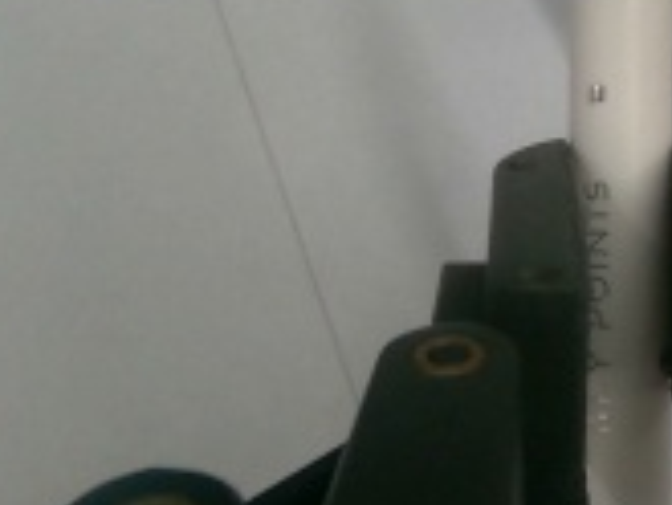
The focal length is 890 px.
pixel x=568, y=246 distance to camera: 80 mm
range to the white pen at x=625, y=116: 89 mm
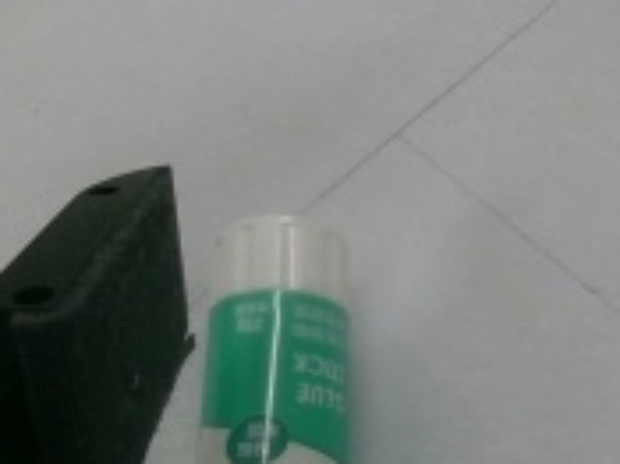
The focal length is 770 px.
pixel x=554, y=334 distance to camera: 143 mm
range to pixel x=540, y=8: 184 mm
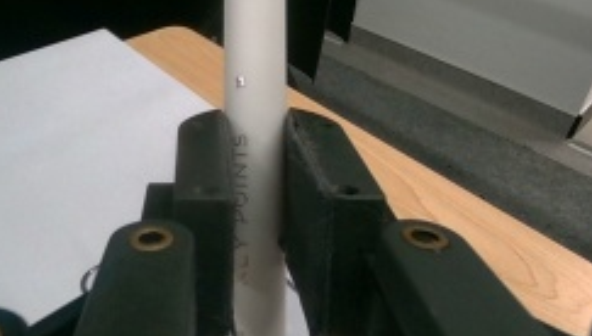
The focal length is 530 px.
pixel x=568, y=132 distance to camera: 1595 mm
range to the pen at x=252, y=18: 100 mm
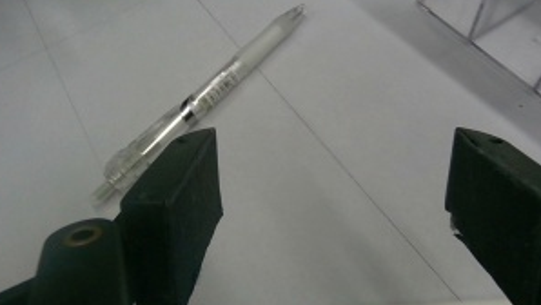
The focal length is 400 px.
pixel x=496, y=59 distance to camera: 191 mm
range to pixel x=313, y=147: 184 mm
